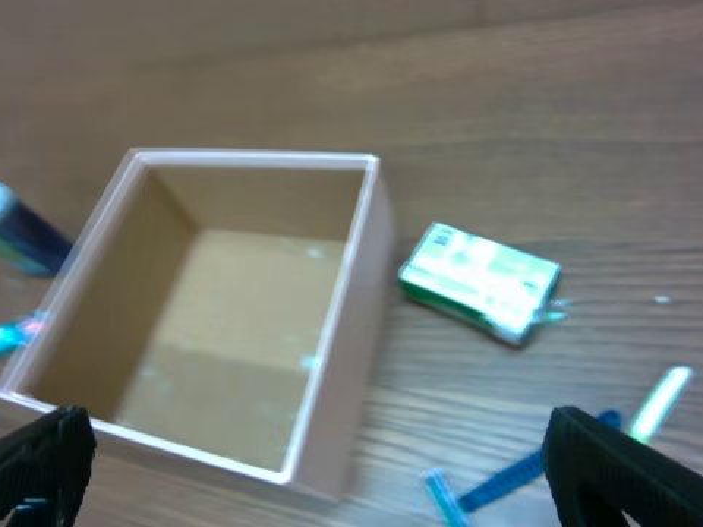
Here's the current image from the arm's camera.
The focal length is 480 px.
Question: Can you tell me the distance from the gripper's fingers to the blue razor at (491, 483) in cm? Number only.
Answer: 22.4

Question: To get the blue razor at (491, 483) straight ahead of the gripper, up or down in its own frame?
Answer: down

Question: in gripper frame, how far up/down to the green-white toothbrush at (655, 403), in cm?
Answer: down 11.5

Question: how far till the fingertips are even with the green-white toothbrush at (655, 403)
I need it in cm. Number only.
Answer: 14.1

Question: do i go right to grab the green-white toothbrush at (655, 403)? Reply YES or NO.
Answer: YES

